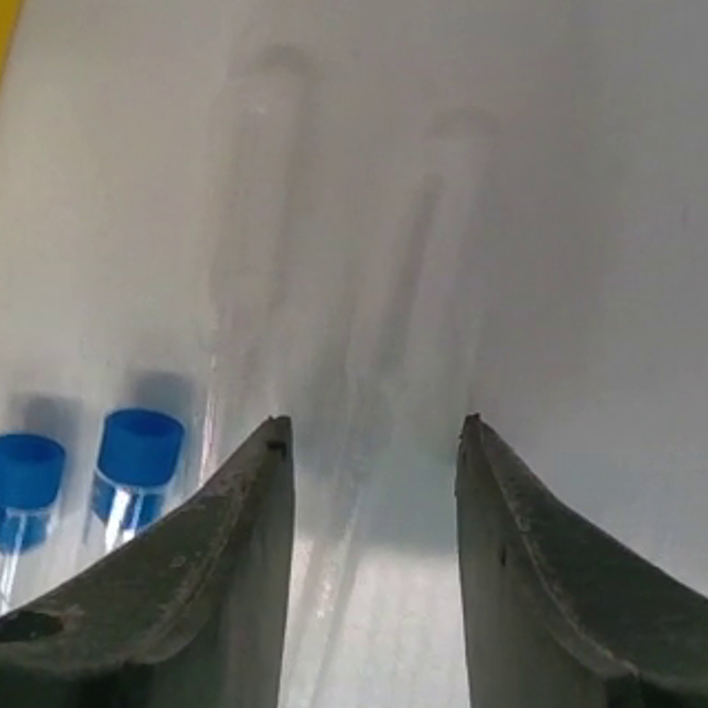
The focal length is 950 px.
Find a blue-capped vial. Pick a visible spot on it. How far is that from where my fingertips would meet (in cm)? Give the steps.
Where the fingertips would meet: pixel (375, 437), depth ≈ 14.9 cm
Blue-capped vial: pixel (140, 448), depth ≈ 14.7 cm
Ahead = object depth − fingertip depth = 14.7 − 14.9 = -0.2 cm
Right of the fingertips ≈ -3.6 cm
Down from the fingertips ≈ 0.2 cm
Distance = √(ahead² + right² + down²) = √((-0.2)² + (-3.6)² + 0.2²) = 3.6 cm
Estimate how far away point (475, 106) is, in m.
0.139
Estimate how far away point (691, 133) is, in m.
0.137
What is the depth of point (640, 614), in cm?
7.7
